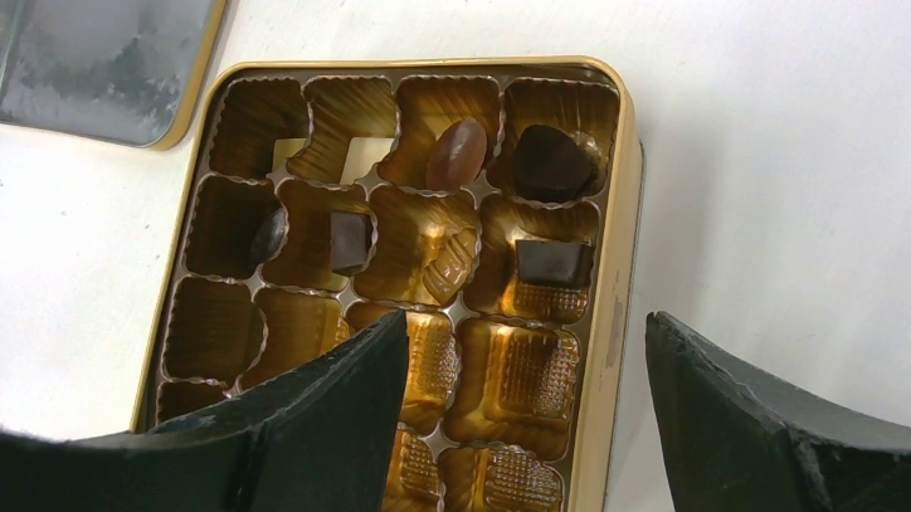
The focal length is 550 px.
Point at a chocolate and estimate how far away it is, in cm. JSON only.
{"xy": [554, 170], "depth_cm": 20.6}
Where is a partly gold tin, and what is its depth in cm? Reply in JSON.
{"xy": [320, 130], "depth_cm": 22.6}
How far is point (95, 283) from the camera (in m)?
0.31
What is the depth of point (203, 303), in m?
0.23
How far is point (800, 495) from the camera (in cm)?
6.4
